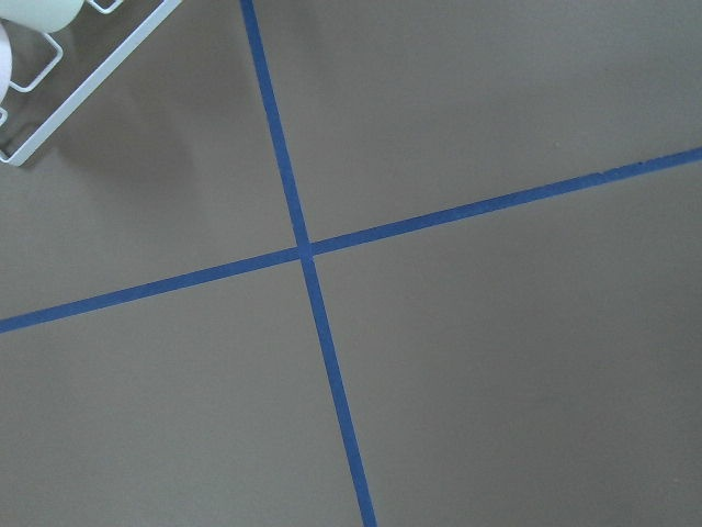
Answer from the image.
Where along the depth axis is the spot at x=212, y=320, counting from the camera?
roughly 39.4 centimetres
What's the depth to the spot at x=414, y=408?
roughly 38.8 centimetres
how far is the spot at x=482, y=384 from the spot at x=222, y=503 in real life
roughly 21.8 centimetres
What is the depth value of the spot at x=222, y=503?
roughly 39.1 centimetres
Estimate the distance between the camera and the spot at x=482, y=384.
roughly 38.7 centimetres
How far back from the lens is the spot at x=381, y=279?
roughly 39.1 centimetres
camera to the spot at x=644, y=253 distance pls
roughly 38.6 centimetres
